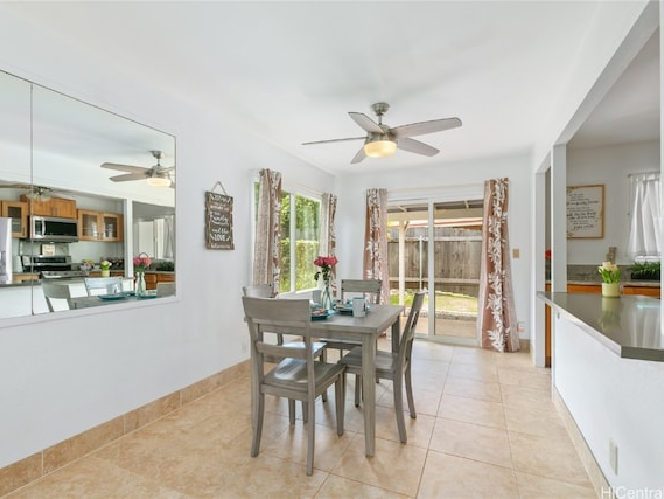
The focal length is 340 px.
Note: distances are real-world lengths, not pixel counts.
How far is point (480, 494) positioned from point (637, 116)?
11.0ft

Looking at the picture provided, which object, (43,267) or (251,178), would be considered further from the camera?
(251,178)

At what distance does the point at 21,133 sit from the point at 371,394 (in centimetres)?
241

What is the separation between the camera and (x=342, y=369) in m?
2.30

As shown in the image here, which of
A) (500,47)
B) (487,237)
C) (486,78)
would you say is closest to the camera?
(500,47)

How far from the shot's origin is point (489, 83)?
253 cm

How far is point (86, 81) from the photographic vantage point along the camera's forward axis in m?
2.10

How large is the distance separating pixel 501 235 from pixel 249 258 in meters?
3.09

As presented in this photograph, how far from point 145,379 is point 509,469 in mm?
2406

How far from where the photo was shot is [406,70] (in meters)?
2.32

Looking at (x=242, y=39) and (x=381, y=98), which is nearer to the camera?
(x=242, y=39)

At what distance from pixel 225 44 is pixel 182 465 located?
97.1 inches

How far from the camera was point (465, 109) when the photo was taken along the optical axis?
2.98 meters

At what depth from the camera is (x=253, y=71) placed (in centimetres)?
232

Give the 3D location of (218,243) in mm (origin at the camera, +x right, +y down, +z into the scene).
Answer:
(-1025, -54, 3087)

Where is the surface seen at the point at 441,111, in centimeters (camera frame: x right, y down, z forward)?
(95, -119, 301)

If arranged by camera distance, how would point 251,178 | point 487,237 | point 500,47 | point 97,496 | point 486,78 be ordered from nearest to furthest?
point 97,496 < point 500,47 < point 486,78 < point 251,178 < point 487,237

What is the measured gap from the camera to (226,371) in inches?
125

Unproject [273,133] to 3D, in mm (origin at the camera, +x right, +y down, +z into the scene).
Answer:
(-603, -1188, 3528)

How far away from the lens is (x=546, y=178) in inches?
162

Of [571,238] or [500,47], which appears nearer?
[500,47]

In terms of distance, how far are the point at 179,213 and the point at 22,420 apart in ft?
5.20

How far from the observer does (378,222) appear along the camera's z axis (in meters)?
5.06
